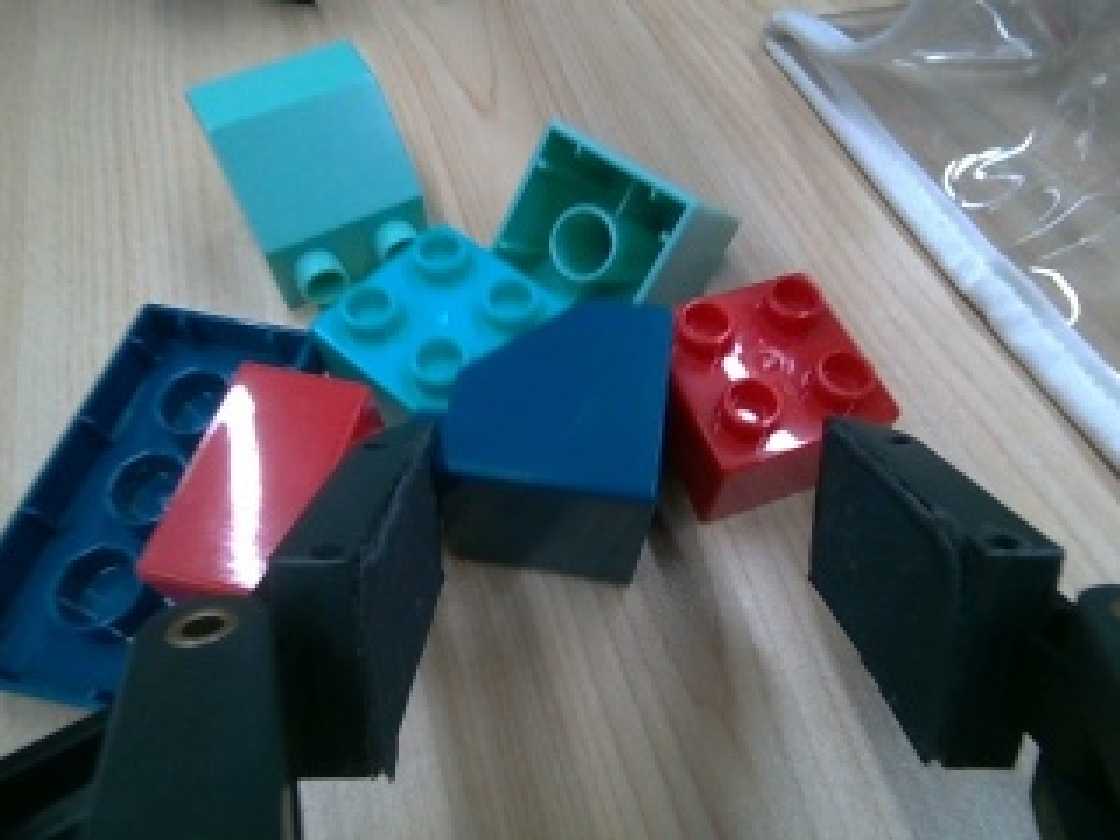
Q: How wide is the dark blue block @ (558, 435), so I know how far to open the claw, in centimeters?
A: 2.7
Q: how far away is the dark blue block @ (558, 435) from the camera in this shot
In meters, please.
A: 0.105
